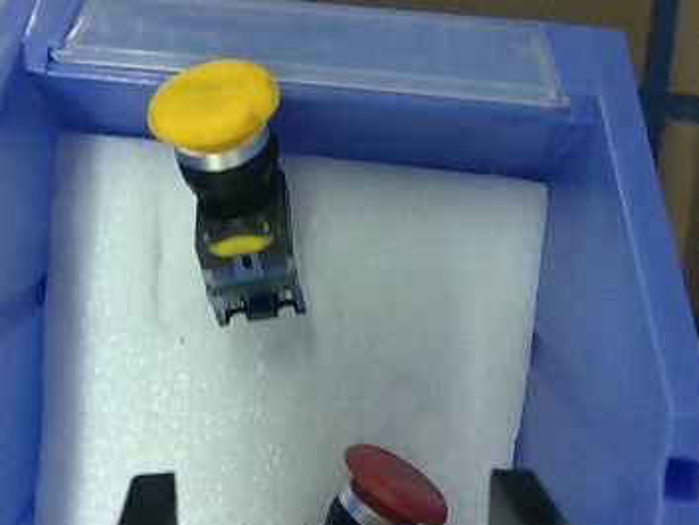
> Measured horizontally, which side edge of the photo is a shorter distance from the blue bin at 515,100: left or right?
right
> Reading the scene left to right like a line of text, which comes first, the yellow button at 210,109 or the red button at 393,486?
the yellow button
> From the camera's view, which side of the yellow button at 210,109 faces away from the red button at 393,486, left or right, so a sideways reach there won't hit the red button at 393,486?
left
